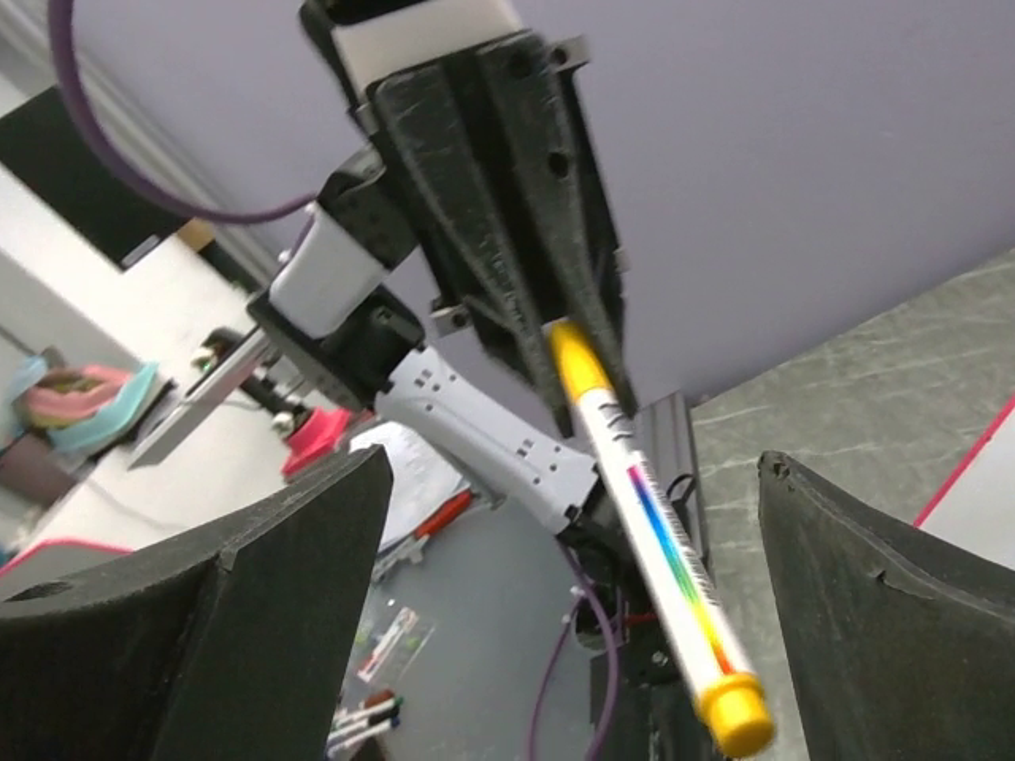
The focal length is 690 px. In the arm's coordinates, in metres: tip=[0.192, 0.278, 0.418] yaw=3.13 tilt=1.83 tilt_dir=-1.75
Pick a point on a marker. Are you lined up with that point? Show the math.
Marker: pixel (720, 680)
Where the gripper would land if lowered vertically: (596, 495)
Error right in the picture ≈ 0.021 m
Error up in the picture ≈ -0.052 m
Picture right, in the arm's axes = (cos(yaw), sin(yaw)) = (cos(3.13), sin(3.13)) = (-1.000, 0.012)
Picture up, in the arm's axes = (-sin(yaw), cos(yaw)) = (-0.012, -1.000)
Move = error right × picture right + error up × picture up = 0.021 × (-1.000, 0.012) + (-0.052) × (-0.012, -1.000) = (-0.020, 0.052) m
New position = tip + move = (0.192, 0.278) + (-0.020, 0.052) = (0.172, 0.330) m
Distance to move = √((-0.020)² + 0.052²) = 0.056 m
Lined up (within 0.02 m)? 0.056 ≥ 0.02, so no
